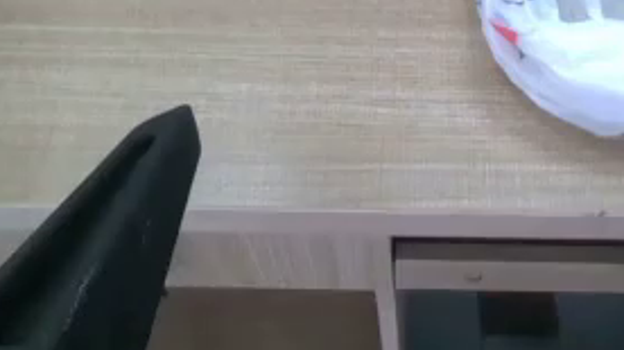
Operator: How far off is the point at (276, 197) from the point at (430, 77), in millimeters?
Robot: about 121 mm
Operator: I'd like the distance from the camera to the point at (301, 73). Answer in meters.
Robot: about 0.464 m
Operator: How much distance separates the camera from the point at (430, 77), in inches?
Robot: about 17.9 in
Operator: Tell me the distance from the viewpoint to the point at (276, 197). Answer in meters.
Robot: about 0.419 m
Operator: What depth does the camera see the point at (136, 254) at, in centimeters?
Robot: about 10.8 cm
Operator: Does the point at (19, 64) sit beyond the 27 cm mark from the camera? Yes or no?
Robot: yes
